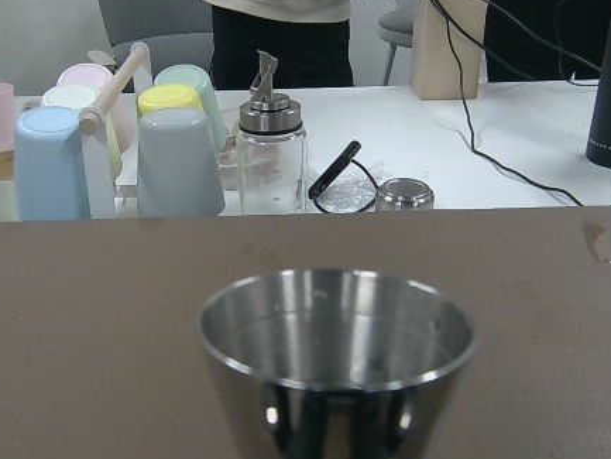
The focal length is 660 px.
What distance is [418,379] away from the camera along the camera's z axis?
177mm

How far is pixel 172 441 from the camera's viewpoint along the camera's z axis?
0.976 ft

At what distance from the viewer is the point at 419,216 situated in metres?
0.489

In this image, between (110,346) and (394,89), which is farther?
(394,89)

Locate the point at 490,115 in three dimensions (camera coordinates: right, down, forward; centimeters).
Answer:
(28.3, -17.6, 101.3)

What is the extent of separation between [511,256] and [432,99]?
68.2 cm

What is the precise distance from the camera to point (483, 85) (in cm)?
114.9

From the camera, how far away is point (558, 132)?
3.094ft

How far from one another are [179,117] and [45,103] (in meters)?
0.136

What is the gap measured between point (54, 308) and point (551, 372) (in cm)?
27.6

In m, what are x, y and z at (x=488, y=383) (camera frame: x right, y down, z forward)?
(0.090, 0.075, 0.333)

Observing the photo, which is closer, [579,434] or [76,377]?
[579,434]

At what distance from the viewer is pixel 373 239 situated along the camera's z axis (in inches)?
18.09

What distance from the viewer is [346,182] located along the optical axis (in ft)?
2.543

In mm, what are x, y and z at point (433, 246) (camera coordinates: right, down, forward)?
(87, 11, 452)

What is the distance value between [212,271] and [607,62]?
0.611 m

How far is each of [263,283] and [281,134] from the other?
304 millimetres

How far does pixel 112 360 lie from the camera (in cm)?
34.5

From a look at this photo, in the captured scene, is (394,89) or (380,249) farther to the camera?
(394,89)

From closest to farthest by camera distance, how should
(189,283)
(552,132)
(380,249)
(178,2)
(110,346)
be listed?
(110,346) → (189,283) → (380,249) → (552,132) → (178,2)

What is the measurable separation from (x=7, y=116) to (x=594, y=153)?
30.26 inches

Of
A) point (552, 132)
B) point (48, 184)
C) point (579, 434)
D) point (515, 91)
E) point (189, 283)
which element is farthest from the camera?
point (515, 91)

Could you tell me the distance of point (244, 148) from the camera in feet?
1.741
